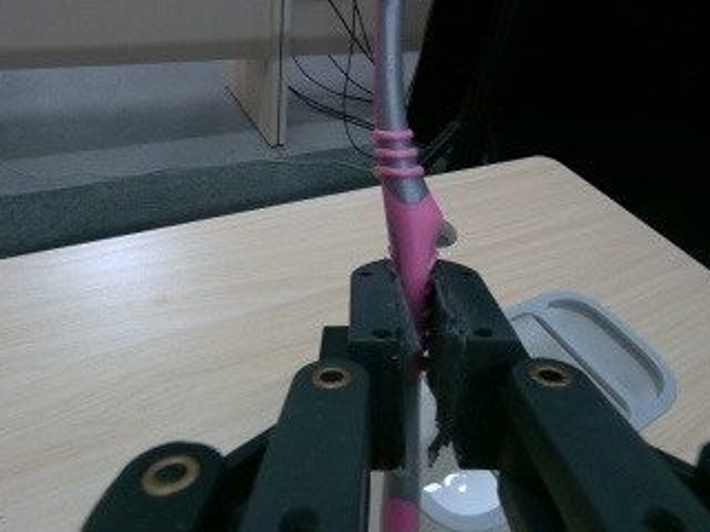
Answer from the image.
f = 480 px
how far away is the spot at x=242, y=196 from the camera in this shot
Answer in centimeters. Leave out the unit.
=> 156.3
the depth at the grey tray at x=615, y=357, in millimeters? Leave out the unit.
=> 241
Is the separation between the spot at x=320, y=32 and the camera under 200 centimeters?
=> Yes
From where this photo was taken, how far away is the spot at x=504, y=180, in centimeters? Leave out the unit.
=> 56.5
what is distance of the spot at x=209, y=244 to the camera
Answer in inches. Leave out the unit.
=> 16.4
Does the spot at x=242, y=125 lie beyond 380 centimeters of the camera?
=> No
